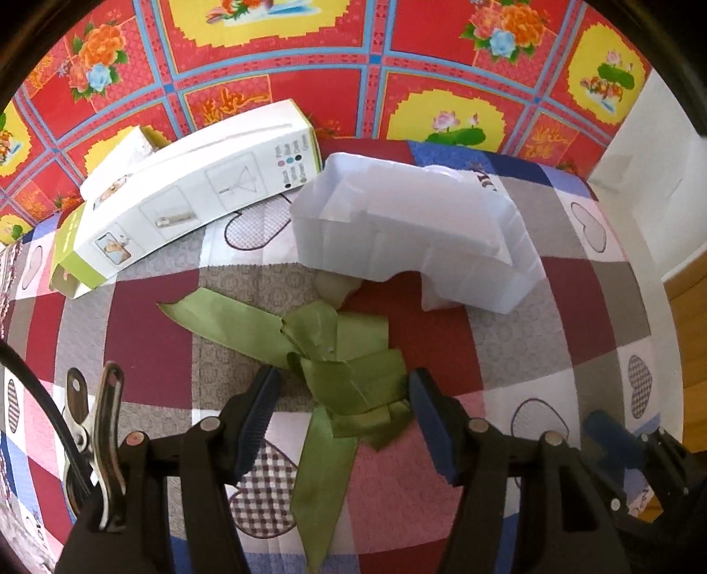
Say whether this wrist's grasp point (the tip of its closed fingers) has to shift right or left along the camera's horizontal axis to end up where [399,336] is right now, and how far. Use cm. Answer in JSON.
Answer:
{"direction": "right", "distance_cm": 2.9}

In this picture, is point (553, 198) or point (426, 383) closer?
point (426, 383)

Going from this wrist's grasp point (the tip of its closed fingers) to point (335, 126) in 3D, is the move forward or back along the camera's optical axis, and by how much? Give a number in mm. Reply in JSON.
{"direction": "forward", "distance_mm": 53}

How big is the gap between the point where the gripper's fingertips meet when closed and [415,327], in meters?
0.04

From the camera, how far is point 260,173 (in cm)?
13.4

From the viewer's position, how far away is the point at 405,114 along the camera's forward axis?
0.17m

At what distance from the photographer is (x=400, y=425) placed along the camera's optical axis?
114 millimetres

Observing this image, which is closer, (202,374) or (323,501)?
(323,501)

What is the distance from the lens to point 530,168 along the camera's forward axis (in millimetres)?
189

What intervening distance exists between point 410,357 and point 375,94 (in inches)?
7.22

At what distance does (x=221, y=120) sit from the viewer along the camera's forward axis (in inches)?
6.26

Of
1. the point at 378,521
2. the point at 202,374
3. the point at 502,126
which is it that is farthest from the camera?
the point at 502,126

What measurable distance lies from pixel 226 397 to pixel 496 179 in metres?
0.24

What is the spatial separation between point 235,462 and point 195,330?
0.280 ft

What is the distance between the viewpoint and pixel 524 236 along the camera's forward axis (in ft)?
0.36

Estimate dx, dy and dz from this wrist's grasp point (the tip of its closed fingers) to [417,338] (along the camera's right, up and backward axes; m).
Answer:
(0.038, 0.016, 0.000)

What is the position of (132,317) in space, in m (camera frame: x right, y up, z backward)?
(-0.130, -0.010, -0.131)

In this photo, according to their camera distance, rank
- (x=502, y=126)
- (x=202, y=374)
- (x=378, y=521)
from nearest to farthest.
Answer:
(x=378, y=521), (x=202, y=374), (x=502, y=126)

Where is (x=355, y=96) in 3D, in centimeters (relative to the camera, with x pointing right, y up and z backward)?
(1.0, 15.1, -15.7)

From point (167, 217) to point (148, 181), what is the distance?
0.087 feet

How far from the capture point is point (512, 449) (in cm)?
6.4

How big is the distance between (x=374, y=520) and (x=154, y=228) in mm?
199

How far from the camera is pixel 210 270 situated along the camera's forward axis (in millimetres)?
142

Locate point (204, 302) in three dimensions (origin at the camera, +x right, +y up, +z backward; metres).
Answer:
(-0.073, 0.000, -0.132)

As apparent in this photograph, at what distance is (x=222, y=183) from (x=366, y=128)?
12.8 centimetres

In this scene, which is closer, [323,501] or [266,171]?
[323,501]

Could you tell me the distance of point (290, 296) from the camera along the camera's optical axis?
13.9 cm
